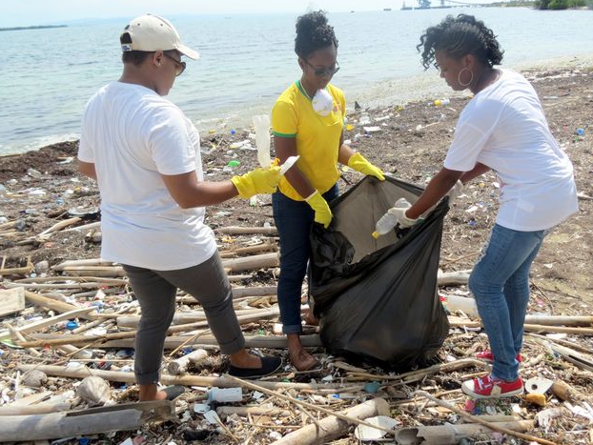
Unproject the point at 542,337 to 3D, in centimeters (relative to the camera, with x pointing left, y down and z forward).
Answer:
(-146, 68, 275)

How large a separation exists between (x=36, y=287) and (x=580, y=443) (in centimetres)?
376

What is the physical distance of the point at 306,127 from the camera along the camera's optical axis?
7.89ft

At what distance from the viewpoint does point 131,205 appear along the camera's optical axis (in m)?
1.98

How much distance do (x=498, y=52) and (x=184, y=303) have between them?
101 inches

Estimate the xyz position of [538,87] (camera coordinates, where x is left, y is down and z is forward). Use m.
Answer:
(-5.74, -3.22, 10.97)

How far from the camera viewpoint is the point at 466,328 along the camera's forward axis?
292cm

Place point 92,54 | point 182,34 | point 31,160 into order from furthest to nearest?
point 182,34
point 92,54
point 31,160

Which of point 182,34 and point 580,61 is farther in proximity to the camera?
point 182,34

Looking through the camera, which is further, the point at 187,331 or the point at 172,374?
the point at 187,331

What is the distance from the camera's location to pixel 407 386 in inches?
96.6

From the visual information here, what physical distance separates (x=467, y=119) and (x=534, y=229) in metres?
0.55

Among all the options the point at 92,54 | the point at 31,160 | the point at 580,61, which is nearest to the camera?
the point at 31,160

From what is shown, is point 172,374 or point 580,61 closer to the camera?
point 172,374

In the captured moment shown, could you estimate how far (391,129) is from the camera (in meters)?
8.45

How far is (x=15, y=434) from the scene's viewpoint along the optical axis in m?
2.22

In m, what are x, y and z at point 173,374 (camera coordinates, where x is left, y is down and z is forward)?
(0.66, 0.83, 2.60)

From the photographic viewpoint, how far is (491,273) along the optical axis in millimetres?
2104

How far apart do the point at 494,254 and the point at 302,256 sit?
105 centimetres

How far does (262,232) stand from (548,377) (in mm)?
2729

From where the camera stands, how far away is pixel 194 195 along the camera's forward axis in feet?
6.10

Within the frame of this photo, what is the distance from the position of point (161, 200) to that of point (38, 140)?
10.3 m

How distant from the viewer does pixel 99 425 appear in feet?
7.26
